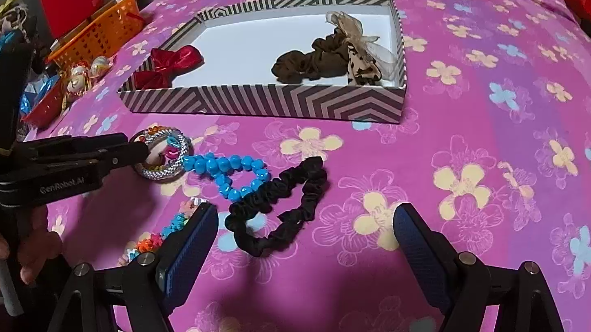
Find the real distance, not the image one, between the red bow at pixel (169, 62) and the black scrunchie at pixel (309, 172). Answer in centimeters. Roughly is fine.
~27 cm
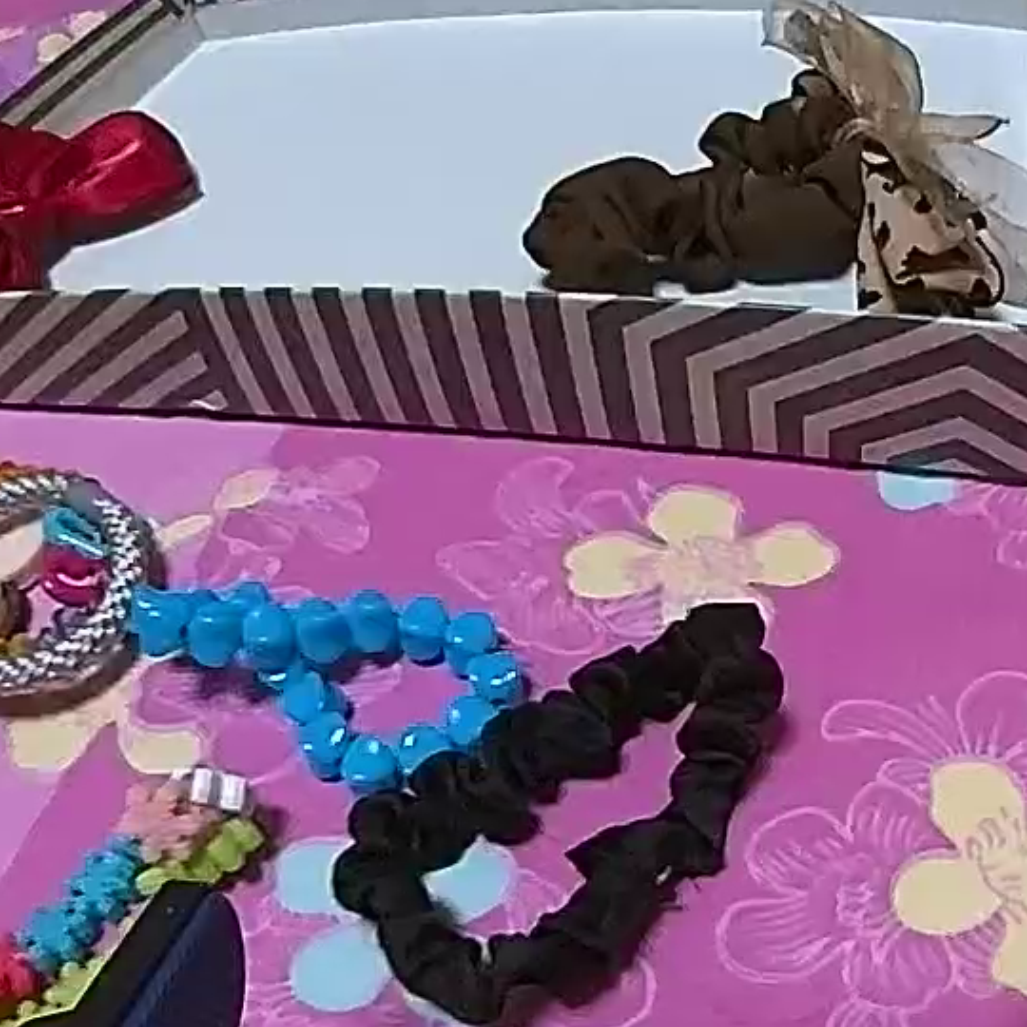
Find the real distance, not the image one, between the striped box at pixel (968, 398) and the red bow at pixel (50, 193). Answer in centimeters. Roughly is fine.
~27 cm
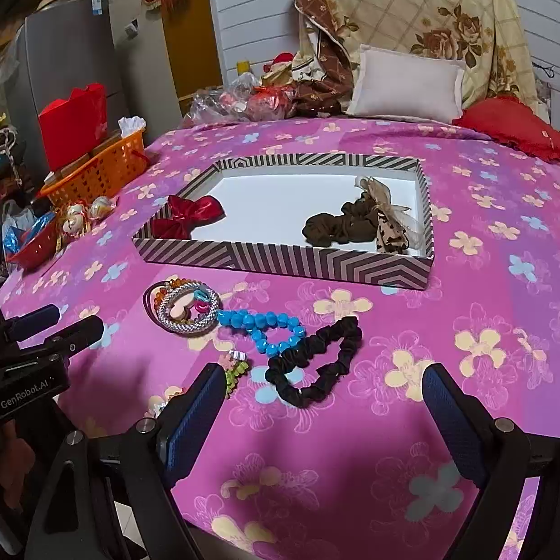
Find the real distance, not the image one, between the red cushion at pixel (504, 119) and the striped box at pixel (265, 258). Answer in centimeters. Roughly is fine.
~81 cm
